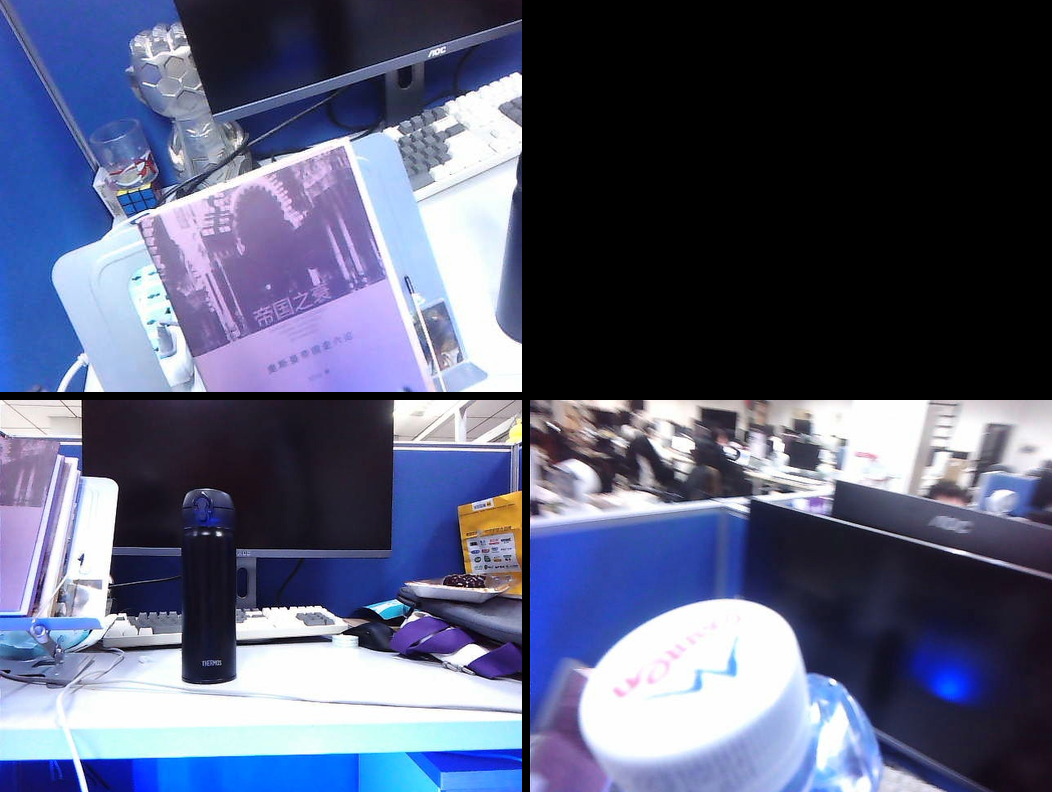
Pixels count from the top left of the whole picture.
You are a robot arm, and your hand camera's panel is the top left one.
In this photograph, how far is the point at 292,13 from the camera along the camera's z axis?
557 millimetres

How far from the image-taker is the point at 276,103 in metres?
0.614

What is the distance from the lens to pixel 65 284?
1.061 feet

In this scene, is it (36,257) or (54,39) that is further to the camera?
(54,39)

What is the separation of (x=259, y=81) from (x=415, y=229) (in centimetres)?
31.2

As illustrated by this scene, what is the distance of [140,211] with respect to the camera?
750 mm

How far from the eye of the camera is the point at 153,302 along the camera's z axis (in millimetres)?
319

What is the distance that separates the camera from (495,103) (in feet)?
2.310

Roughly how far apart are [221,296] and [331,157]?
120 mm

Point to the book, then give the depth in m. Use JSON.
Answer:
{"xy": [286, 300], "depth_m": 0.310}

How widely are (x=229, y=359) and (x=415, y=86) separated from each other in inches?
23.02

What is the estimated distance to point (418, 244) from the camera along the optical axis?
372 millimetres

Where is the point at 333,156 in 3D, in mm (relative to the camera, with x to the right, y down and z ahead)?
(49, -27, 308)

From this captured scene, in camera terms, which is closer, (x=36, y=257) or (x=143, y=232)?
(x=143, y=232)

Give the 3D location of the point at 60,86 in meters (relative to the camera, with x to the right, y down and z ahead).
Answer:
(-0.303, -0.165, 0.703)

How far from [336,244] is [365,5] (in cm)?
37.9

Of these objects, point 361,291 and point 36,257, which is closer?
point 361,291

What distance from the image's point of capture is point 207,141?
66.8 centimetres
